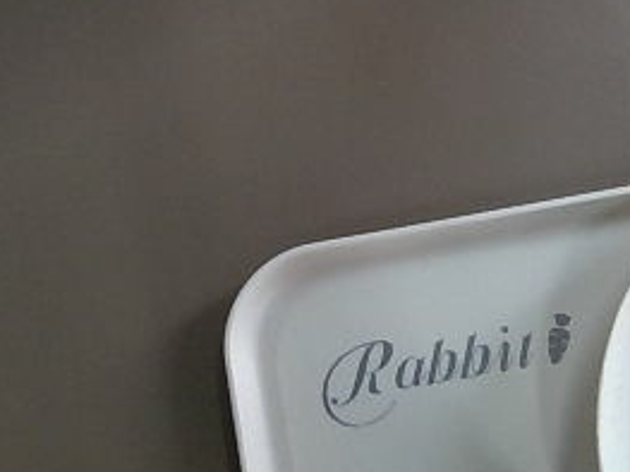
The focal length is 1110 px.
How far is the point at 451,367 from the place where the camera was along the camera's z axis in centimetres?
37.6

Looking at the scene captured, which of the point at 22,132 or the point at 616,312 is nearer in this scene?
the point at 616,312

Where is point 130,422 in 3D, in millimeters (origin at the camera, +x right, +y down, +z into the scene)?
(-64, 65, 387)

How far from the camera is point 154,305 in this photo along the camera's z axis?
39.3 cm

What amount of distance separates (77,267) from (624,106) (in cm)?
20.2

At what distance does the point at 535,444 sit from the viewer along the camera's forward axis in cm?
36.8

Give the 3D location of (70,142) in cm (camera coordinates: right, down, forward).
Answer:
(-8.9, -3.4, 40.8)

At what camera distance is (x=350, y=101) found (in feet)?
1.308

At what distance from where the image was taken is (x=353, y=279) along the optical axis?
38.5cm

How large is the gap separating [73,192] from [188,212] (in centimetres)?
4.3

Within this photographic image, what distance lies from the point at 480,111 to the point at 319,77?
0.194ft

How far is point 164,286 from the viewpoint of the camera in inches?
15.52

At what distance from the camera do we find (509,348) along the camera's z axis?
375 millimetres

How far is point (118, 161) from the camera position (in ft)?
1.327

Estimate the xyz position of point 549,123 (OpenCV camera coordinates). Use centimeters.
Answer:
(8.3, -4.0, 38.9)

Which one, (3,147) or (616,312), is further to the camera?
(3,147)

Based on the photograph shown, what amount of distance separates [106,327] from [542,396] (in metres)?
0.153

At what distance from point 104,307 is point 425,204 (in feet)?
0.392

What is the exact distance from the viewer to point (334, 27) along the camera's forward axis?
1.328 feet

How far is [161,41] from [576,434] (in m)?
0.204
